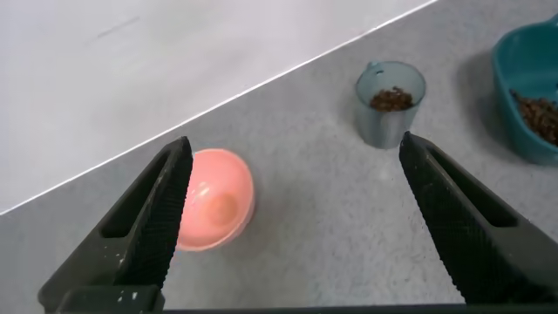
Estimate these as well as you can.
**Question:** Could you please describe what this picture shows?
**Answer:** Between two black gripper fingers, a pink round container and a translucent cup holding small brown pieces sit on a grey surface, with a teal container of similar brown pieces partly visible at the right.

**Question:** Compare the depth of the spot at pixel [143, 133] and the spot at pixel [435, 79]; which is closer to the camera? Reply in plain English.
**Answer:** Going with the spot at pixel [435, 79].

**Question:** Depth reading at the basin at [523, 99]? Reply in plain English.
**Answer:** 40.6 centimeters or so.

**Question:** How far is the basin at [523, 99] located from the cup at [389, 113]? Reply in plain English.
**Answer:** Roughly 23.7 centimeters.

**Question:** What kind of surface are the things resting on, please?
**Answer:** A grey, speckled flat surface

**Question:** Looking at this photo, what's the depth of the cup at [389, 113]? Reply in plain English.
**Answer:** Around 33.9 centimeters.

